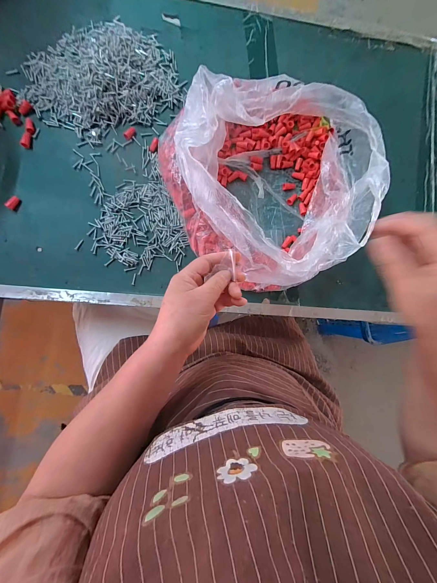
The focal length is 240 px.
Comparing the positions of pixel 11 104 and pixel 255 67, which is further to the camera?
pixel 255 67

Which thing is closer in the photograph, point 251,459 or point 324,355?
point 251,459

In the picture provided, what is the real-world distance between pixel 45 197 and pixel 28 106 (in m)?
0.152

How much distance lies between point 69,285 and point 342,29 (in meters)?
0.730

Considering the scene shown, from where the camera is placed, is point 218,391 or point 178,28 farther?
point 178,28

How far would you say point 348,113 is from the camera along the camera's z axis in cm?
40.3

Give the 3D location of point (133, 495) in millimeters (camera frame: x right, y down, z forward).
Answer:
(-68, 162, 192)

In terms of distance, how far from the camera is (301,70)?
48.2 centimetres

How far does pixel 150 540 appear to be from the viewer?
15.2cm

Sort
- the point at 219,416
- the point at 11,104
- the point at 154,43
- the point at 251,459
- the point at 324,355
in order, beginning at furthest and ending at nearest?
the point at 324,355, the point at 154,43, the point at 11,104, the point at 219,416, the point at 251,459

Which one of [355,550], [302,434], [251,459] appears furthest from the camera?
[302,434]

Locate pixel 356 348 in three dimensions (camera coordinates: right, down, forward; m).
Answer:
(0.720, 0.298, 1.256)

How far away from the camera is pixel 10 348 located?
1.096 meters

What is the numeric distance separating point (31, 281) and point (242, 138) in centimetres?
44.6

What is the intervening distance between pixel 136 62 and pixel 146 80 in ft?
0.100

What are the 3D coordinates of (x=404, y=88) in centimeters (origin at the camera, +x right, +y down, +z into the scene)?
(39.3, -42.8, 50.9)

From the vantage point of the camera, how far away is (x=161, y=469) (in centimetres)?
21.0

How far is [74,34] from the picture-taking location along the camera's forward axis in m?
0.426

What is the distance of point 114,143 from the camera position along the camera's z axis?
42.8 centimetres

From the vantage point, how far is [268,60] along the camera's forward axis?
1.561 feet

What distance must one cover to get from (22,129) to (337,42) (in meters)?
0.628

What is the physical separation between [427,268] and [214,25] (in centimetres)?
58.4

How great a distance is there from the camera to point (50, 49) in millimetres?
420
